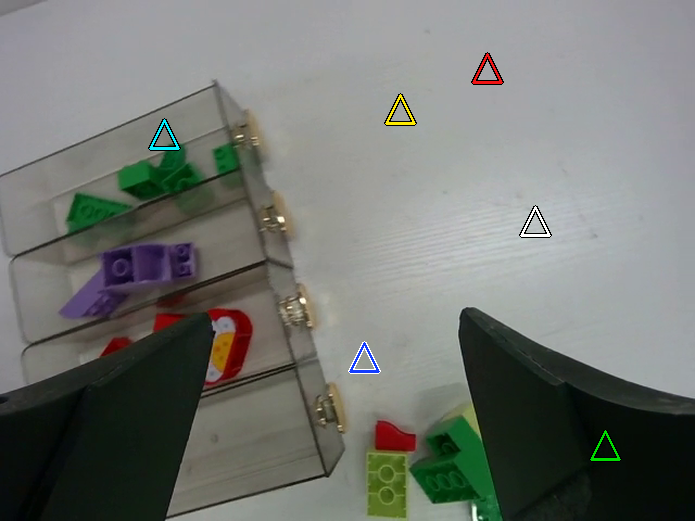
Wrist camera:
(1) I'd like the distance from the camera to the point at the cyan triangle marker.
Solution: 40.7 cm
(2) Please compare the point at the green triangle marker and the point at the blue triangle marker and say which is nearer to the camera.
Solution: the point at the green triangle marker
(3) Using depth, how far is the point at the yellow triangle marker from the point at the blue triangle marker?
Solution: 22.3 cm
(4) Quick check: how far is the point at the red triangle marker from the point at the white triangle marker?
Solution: 14.4 cm
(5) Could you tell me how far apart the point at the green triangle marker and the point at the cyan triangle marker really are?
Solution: 43.3 cm
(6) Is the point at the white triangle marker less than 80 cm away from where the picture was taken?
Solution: yes
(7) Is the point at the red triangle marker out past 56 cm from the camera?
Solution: no
